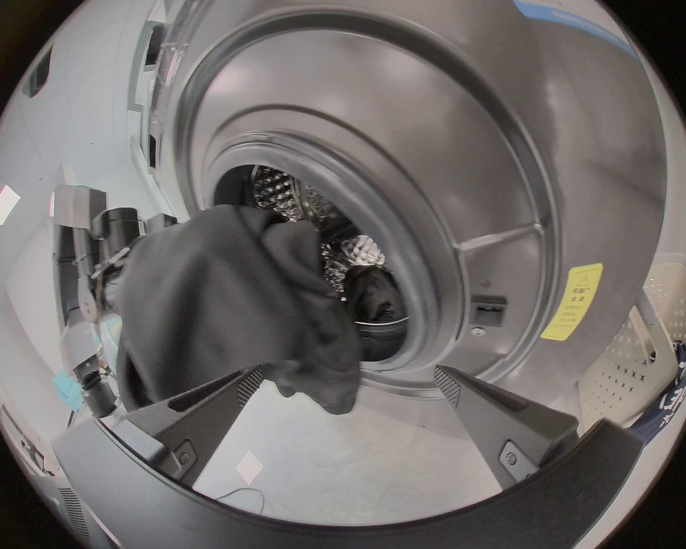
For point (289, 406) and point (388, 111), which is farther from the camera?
The farther one is point (289, 406).
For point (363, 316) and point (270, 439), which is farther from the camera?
The farther one is point (270, 439).
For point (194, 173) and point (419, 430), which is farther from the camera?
The farther one is point (419, 430).
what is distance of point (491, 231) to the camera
69 millimeters, roughly.
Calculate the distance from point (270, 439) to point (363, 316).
Estimated: 545 millimeters.
